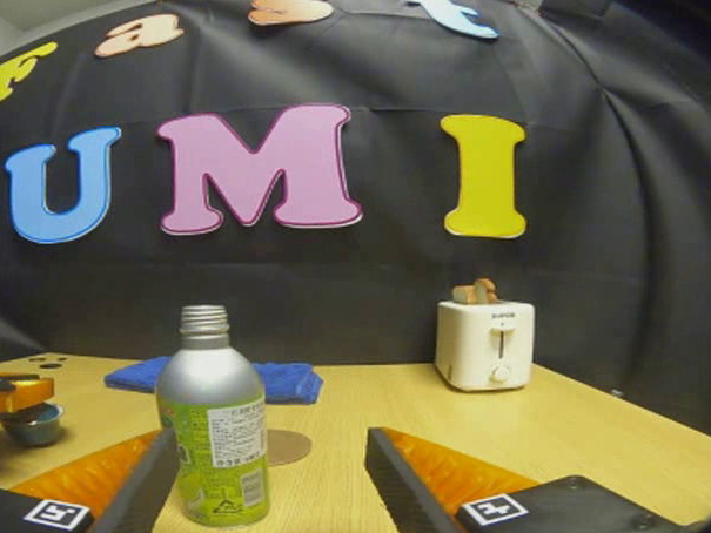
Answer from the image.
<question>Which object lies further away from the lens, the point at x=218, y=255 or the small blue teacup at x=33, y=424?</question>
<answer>The point at x=218, y=255 is further away.</answer>
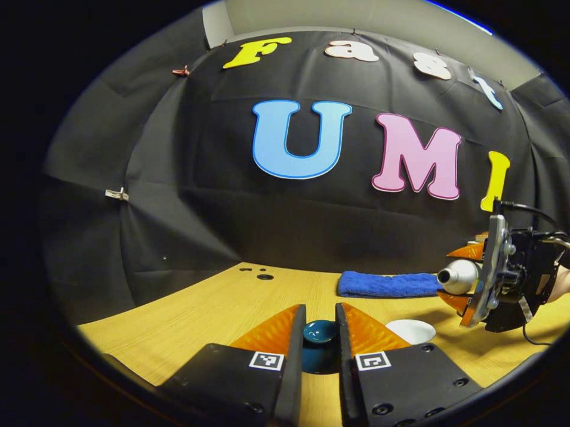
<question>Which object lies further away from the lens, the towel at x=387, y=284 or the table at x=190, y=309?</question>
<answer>The towel is further away.</answer>
